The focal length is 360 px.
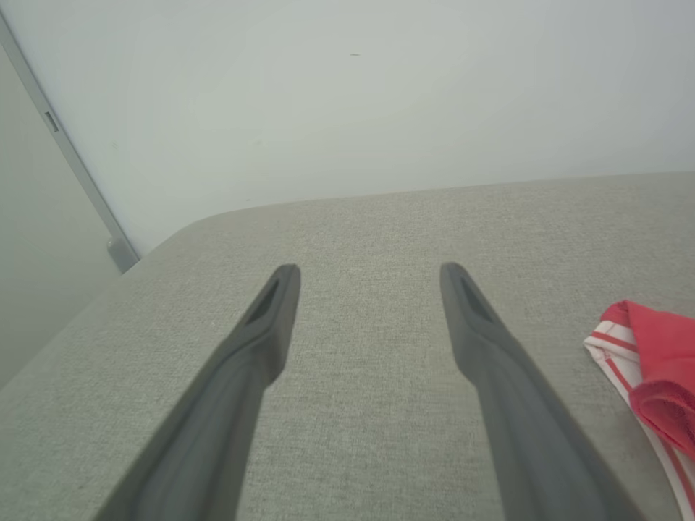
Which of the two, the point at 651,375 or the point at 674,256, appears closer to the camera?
the point at 651,375

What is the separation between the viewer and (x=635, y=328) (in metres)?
0.174

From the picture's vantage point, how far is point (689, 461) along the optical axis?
0.140m

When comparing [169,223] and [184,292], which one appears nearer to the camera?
[184,292]

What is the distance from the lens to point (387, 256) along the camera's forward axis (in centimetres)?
33.1

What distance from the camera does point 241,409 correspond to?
73mm

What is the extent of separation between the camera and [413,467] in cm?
18.0

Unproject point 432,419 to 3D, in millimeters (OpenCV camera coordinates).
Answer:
(48, 89, 195)

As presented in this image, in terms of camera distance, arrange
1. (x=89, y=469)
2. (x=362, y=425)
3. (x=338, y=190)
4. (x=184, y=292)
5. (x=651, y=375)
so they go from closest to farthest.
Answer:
(x=651, y=375), (x=362, y=425), (x=89, y=469), (x=184, y=292), (x=338, y=190)

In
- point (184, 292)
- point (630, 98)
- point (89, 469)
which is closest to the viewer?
point (89, 469)

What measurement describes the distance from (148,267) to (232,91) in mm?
356

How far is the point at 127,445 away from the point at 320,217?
0.969ft

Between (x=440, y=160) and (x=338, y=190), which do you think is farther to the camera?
(x=338, y=190)

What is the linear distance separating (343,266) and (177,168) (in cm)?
57.5

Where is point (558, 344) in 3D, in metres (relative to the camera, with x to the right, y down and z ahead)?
(0.133, 0.053, 0.210)

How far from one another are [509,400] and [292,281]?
0.198ft

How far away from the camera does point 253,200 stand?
29.80 inches

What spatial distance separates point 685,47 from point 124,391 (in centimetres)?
78.8

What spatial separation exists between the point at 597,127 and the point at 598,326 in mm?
495

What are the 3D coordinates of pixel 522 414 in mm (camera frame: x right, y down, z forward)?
(31, 28, 61)

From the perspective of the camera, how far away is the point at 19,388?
316 millimetres

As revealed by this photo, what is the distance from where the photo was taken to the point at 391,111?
1.920 ft

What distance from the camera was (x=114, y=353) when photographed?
313mm
